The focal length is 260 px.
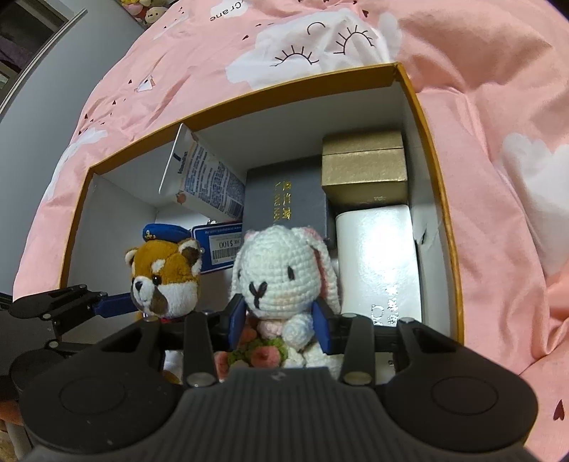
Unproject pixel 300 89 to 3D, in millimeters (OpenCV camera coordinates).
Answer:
(13, -93, 147)

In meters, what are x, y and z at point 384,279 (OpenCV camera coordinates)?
(0.071, 0.028, 0.170)

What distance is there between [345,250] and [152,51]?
724mm

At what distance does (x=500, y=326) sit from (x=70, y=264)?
37.6 cm

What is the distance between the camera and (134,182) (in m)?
0.255

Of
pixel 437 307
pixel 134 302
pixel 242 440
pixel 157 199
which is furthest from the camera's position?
pixel 157 199

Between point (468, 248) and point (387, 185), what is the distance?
0.084 m

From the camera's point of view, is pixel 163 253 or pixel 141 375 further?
pixel 163 253

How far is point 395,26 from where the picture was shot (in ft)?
0.619

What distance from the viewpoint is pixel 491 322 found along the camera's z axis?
143 mm

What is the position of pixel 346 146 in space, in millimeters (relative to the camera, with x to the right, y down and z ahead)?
(47, -65, 178)

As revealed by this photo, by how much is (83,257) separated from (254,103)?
0.221m

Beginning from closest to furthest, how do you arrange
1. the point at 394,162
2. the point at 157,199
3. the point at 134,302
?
the point at 394,162, the point at 134,302, the point at 157,199

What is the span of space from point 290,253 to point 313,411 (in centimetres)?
10.2

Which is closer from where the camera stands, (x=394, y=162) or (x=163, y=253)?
(x=394, y=162)

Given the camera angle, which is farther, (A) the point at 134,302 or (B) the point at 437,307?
(A) the point at 134,302

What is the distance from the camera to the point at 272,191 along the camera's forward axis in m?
0.222

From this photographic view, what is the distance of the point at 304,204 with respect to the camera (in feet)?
0.678

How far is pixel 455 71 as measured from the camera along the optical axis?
0.605 feet

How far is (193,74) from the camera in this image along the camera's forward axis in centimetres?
35.8

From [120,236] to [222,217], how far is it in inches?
5.67

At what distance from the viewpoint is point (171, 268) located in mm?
183

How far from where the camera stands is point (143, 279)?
179 mm
